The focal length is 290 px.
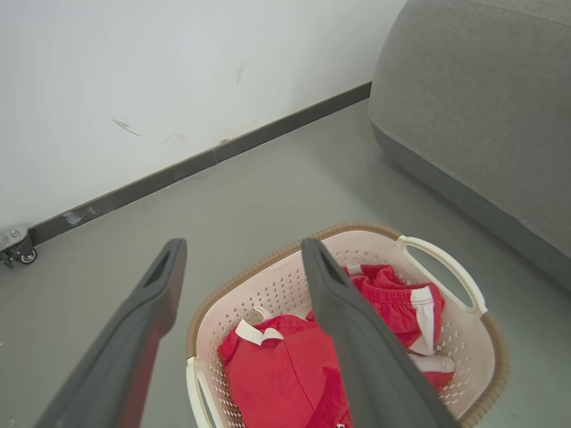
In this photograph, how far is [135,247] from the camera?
570 mm

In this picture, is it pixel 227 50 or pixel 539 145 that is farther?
pixel 227 50

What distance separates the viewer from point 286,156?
2.406 feet

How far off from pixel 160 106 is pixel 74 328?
462mm

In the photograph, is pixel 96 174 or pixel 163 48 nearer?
pixel 163 48

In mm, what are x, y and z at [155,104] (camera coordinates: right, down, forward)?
(-265, -224, 567)

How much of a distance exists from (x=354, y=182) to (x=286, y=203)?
0.528ft

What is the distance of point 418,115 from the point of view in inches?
19.62

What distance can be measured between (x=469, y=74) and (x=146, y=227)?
2.044ft

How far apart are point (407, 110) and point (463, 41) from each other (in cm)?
12.5

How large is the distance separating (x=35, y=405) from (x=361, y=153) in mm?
807

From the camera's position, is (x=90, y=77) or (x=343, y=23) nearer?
(x=90, y=77)

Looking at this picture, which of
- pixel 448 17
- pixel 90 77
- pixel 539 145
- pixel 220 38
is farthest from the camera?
pixel 220 38

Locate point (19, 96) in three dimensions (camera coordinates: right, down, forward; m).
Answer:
(-0.450, -0.204, 0.431)

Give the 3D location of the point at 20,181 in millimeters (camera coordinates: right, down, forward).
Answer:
(-529, -67, 506)

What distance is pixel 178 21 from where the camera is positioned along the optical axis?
0.502 meters

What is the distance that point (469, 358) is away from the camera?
1.064 feet

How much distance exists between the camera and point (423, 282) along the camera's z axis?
0.365 metres

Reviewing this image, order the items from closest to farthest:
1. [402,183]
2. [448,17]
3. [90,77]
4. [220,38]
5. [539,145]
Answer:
[539,145]
[448,17]
[90,77]
[220,38]
[402,183]

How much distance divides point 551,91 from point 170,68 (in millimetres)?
573

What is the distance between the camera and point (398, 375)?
56 millimetres

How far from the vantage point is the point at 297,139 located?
77.4 cm

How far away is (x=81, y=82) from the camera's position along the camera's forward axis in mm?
473
